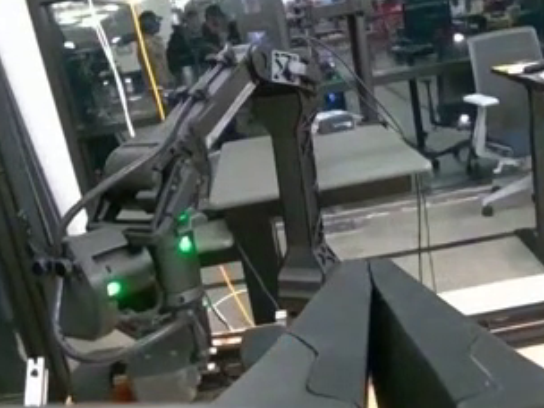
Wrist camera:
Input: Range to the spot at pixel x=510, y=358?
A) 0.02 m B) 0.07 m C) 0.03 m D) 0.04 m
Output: B)
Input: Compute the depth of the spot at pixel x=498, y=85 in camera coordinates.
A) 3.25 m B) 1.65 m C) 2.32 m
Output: A)
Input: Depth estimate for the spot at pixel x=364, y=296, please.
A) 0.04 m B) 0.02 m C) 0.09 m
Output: C)
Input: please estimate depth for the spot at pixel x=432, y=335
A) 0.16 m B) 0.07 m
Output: B)
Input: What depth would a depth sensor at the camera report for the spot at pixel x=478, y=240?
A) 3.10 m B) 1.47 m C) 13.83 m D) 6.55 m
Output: A)
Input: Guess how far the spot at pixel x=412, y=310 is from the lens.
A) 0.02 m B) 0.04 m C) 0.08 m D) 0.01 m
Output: C)
